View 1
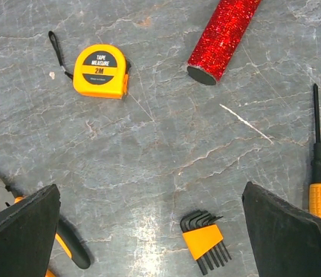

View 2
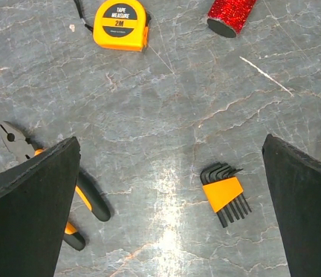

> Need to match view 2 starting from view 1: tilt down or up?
down
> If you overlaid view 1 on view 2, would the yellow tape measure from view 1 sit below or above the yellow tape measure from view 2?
below
